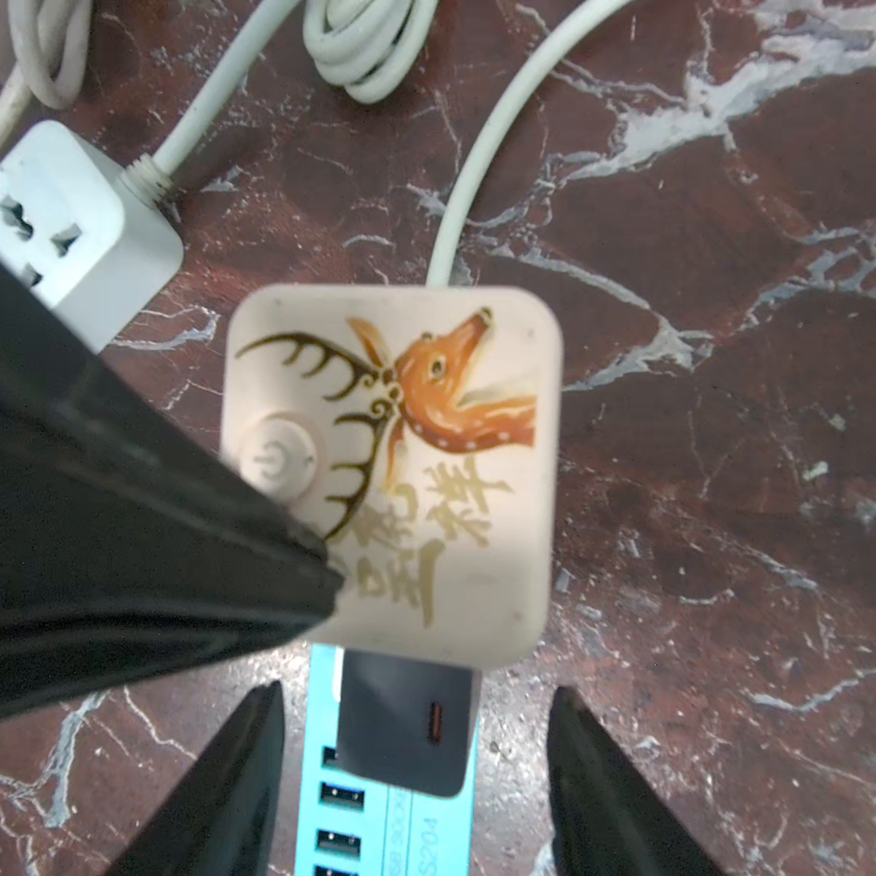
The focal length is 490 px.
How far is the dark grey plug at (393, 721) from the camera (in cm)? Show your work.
Real span ≈ 2.8 cm
Edges: (339, 713), (472, 735)
Span in pixels = √((472 − 339)² + (735 − 713)²) = 135 px
Distance from the camera = focal length × real span / span in pixels = 490 × 2.8 / 135 = 10.2 cm
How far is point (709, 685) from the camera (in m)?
0.15
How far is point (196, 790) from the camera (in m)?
0.07
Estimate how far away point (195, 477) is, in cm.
5.3
